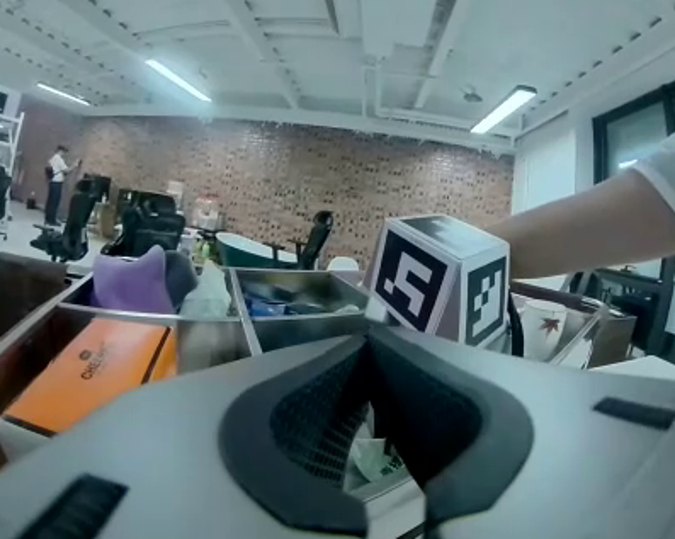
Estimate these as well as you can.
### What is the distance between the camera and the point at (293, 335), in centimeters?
32.5cm

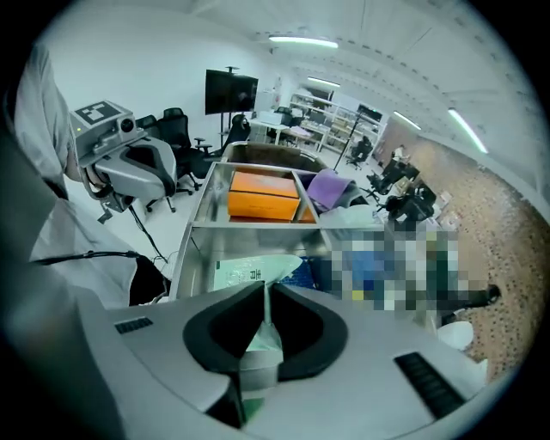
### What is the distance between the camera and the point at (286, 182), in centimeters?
34.2cm

